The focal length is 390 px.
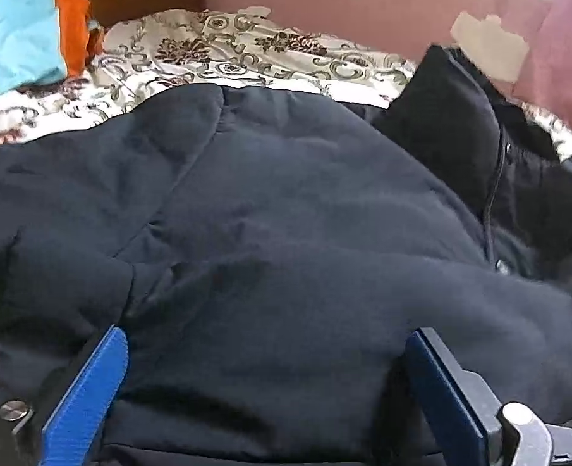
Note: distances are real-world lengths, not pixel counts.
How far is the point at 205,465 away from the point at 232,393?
0.024 metres

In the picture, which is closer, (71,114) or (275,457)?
(275,457)

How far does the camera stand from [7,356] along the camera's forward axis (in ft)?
0.326

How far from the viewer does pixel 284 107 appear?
238 millimetres

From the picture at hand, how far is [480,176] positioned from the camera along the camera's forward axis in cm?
25.0

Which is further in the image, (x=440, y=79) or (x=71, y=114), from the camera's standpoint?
(x=71, y=114)

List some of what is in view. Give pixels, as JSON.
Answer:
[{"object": "jacket", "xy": [292, 243]}]

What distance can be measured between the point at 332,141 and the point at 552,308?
15.3 centimetres

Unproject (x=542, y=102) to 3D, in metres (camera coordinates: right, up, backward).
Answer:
(0.657, 0.324, -0.791)

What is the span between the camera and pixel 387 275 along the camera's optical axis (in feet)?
0.445

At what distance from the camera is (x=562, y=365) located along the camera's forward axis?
0.433ft

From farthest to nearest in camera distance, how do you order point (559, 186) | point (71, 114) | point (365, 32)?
point (365, 32), point (71, 114), point (559, 186)

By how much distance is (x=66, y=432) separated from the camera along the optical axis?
6.8 cm

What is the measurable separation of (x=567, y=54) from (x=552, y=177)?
761 millimetres

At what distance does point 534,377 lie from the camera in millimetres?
125

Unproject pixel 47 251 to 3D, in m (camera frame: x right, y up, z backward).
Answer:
(-0.082, -0.007, -0.116)

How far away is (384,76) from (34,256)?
0.718 meters

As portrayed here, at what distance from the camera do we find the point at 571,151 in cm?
53.5
